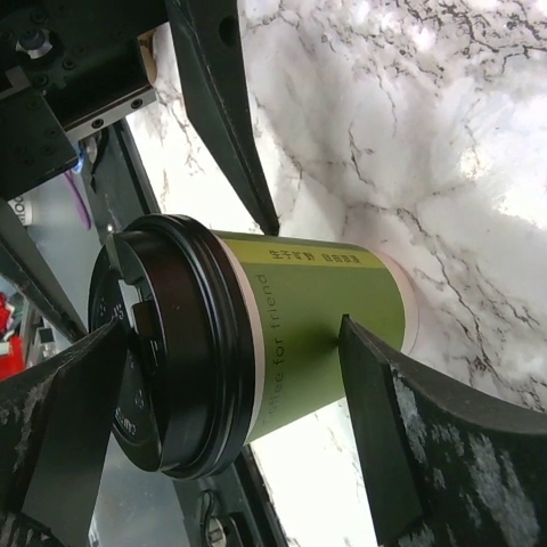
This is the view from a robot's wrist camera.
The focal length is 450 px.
<question>Determine whether the black lid near (186, 398) is positioned to the right of the gripper in the frame.</question>
<answer>No</answer>
<question>From this vantage point, how far off is the black lid near (186, 398)?</question>
<answer>12.3 cm</answer>
